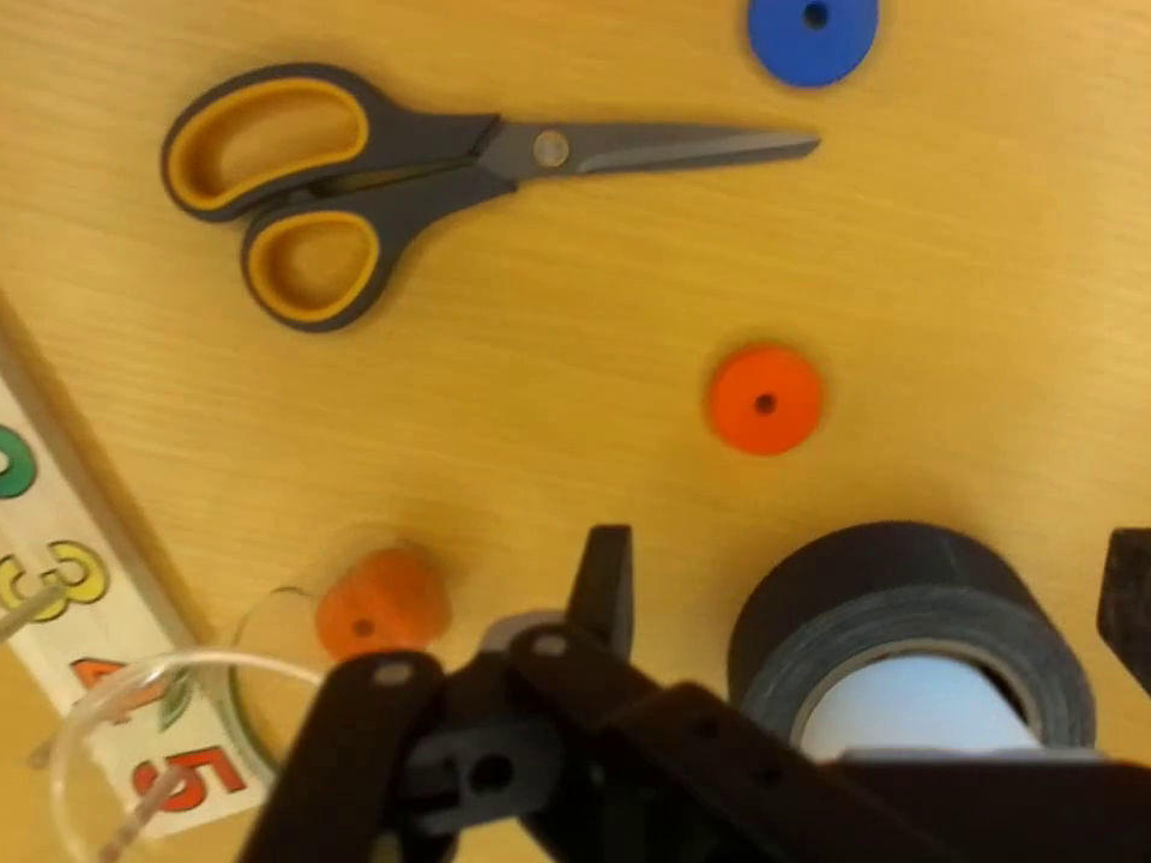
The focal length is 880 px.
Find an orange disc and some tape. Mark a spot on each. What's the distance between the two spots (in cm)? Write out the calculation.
Orange disc: at (767, 391), depth ≈ 29.0 cm
Tape: at (890, 589), depth ≈ 27.3 cm
Difference in the image plane ≈ 7.2 cm
Depth difference = 29.0 - 27.3 = 1.7 cm
Straight-line distance = sqrt(difference in the image plane^2 + depth difference^2) = sqrt(7.2^2 + 1.7^2) = 7.4 cm
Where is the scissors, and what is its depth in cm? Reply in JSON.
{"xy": [410, 166], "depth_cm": 26.8}
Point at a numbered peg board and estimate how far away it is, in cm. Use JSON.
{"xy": [37, 537], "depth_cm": 30.1}
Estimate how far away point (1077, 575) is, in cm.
32.6
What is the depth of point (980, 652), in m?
0.280
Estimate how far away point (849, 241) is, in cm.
28.4
